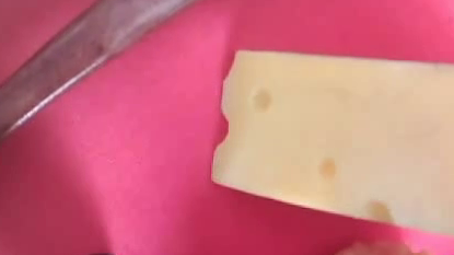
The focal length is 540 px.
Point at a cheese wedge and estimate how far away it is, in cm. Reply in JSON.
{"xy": [443, 149], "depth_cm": 10.0}
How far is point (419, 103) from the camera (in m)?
0.10
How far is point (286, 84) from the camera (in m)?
0.12
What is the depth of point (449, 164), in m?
0.10
